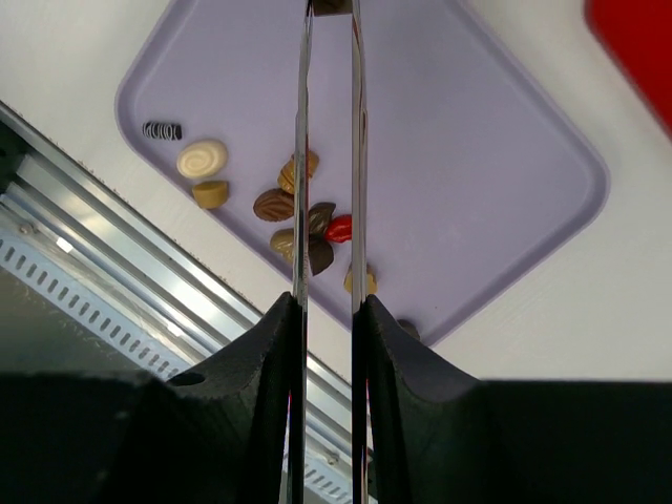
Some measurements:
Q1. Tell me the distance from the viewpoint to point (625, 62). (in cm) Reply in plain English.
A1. Point (625, 62) appears at a camera distance of 25.7 cm.

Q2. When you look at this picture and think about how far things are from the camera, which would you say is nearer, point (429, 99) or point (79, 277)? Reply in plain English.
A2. Looking at point (429, 99) and point (79, 277), what sits nearer the lens is point (429, 99).

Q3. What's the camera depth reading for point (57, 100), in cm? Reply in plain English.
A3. Measured from the camera, point (57, 100) is 30.3 cm away.

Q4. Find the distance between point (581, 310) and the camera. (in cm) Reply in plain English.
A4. Measured from the camera, point (581, 310) is 32.9 cm away.

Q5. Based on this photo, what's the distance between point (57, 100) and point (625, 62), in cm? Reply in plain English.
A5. The straight-line distance between point (57, 100) and point (625, 62) is 39.3 cm.

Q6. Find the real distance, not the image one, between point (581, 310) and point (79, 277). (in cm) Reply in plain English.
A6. A string stretched from point (581, 310) to point (79, 277) would measure 42.6 cm.

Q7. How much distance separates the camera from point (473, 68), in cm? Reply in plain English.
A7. The camera's distance to point (473, 68) comes out to 26.9 cm.

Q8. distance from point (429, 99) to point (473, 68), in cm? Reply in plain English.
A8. The 3D distance between point (429, 99) and point (473, 68) comes to 3.3 cm.

